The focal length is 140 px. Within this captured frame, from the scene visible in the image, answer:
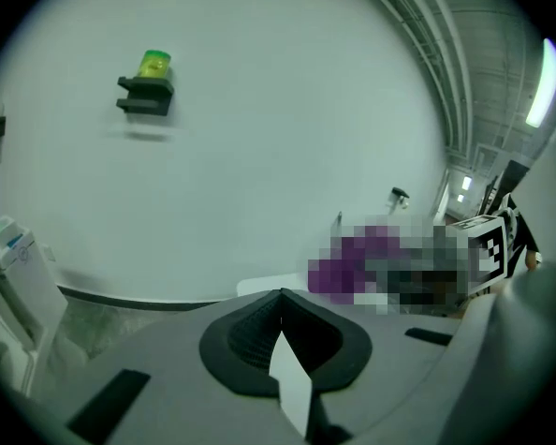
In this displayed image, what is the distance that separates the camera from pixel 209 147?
0.443 meters

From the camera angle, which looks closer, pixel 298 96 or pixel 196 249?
pixel 298 96

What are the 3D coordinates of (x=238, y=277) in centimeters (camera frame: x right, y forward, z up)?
(-23.2, 78.4, -32.4)

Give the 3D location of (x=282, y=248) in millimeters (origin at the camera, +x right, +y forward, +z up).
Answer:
(25, 818, -153)

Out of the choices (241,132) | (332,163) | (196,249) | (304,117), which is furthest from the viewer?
(332,163)

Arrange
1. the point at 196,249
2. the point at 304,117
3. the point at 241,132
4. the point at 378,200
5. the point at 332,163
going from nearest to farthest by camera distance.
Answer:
the point at 241,132 → the point at 304,117 → the point at 196,249 → the point at 332,163 → the point at 378,200

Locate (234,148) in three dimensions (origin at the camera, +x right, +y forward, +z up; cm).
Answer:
(-16.2, 48.1, 27.7)

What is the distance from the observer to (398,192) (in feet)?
3.495

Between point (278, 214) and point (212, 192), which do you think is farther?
point (278, 214)

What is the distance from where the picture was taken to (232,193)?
559mm

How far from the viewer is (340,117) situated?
0.582 meters

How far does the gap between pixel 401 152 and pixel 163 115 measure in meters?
1.572

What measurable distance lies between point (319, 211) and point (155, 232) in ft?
2.720

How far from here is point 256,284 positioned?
511 millimetres

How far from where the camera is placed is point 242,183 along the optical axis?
0.556 metres

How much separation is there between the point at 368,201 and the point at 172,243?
1.262 m

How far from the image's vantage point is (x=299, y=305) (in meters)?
0.083

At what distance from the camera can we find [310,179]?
2.236ft

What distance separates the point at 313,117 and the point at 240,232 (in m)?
0.628

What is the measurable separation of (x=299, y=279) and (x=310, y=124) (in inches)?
27.33

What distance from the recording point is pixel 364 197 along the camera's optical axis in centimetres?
93.0

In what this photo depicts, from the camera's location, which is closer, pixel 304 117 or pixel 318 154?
pixel 304 117

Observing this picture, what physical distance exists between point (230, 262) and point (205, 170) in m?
0.472
